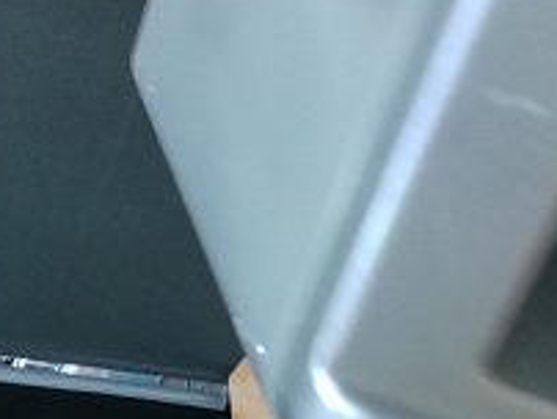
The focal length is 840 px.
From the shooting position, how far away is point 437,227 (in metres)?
0.12

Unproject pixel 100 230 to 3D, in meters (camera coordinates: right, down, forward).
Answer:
(-0.131, 0.015, 0.624)

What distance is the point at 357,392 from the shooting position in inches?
4.87

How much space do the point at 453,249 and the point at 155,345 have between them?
63.1 centimetres

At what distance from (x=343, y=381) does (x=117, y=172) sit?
0.48 meters

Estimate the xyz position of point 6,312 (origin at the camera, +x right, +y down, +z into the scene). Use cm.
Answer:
(-21.3, 8.2, 66.5)

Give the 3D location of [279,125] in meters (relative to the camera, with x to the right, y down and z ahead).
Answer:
(0.000, -0.015, 0.155)

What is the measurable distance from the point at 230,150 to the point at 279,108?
2.4 cm

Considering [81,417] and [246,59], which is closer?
[246,59]

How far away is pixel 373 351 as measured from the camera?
0.404ft

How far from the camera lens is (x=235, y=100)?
18.0 cm

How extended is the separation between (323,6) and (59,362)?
62.2 centimetres

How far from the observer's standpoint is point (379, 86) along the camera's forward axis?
124 millimetres

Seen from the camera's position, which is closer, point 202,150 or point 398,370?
point 398,370

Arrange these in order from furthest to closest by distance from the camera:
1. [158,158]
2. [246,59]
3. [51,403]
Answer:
[51,403] → [158,158] → [246,59]

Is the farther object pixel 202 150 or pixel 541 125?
pixel 202 150

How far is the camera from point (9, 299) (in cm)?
65.6

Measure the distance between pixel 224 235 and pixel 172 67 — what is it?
0.260 ft

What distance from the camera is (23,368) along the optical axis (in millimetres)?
712

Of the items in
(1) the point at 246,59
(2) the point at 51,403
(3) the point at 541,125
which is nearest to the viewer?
(3) the point at 541,125

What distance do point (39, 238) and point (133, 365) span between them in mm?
170

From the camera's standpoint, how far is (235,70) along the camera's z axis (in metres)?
0.18

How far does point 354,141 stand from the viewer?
12.7cm
